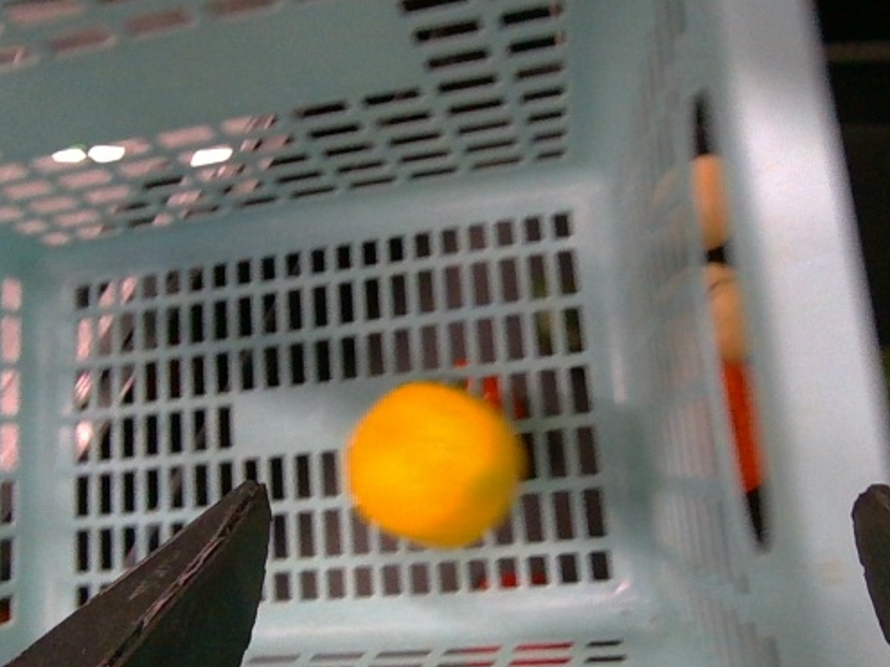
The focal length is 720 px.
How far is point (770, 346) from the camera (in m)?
0.138
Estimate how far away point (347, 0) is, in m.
0.226
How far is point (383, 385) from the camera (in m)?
0.355
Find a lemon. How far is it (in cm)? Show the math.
Position in the image: (436, 462)
Endpoints: (433, 382), (441, 548)
Apparent size = sqrt((441 - 433)**2 + (548 - 382)**2) = 166 px
Physical size ~ 6.8 cm
Depth = focal length * physical size / apparent size = 720 * 6.8 / 166 = 29.5 cm
